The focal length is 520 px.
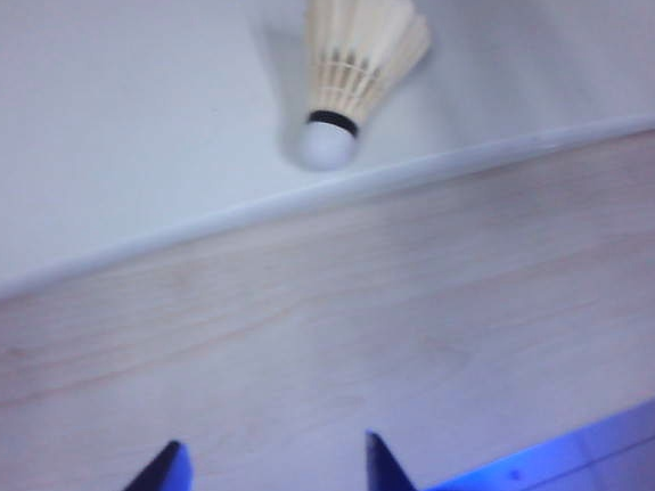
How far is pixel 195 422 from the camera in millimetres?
263

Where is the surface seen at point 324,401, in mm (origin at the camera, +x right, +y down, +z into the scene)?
(-2, 83, 277)

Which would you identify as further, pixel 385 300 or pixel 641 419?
pixel 641 419

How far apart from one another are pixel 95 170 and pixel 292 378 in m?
0.14

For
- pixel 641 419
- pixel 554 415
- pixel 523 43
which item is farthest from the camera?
pixel 641 419

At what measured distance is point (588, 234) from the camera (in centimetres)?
34.3

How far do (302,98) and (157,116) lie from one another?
0.08 meters

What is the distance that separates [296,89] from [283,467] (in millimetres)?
199

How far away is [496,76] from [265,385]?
22.2cm

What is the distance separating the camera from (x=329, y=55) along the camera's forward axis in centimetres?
25.1

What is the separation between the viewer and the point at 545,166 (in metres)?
0.36

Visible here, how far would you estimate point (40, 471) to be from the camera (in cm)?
24.4

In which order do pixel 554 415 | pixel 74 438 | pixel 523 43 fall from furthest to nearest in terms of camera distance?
pixel 523 43 > pixel 554 415 > pixel 74 438

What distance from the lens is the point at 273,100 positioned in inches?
11.02

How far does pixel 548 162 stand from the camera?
14.21 inches

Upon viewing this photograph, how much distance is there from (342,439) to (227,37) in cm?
22.9

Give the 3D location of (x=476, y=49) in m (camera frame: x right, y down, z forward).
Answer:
(0.090, -0.119, 0.314)

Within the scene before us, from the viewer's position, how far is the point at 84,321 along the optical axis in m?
0.28

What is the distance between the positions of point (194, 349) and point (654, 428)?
1.14 metres

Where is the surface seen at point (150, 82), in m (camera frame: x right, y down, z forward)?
(-0.093, -0.086, 0.274)

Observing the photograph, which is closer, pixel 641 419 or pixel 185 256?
pixel 185 256

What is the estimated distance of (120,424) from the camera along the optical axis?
25.8 centimetres
